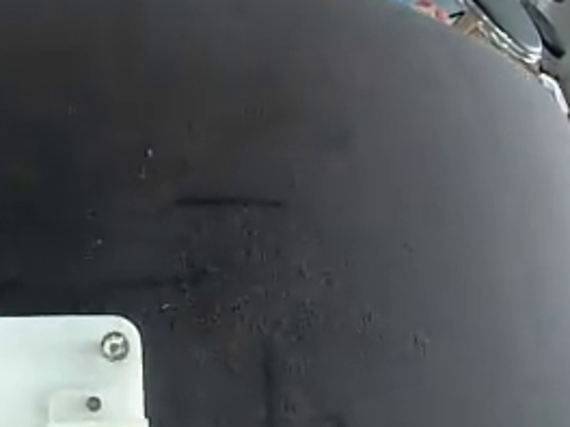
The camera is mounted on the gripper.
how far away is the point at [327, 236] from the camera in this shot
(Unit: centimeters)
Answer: Estimated at 20.0 centimeters.
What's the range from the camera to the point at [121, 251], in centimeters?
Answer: Roughly 15.6 centimeters from the viewpoint.
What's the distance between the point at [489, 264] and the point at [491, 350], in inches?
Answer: That's roughly 1.9 inches.
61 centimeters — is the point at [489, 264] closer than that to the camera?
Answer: yes
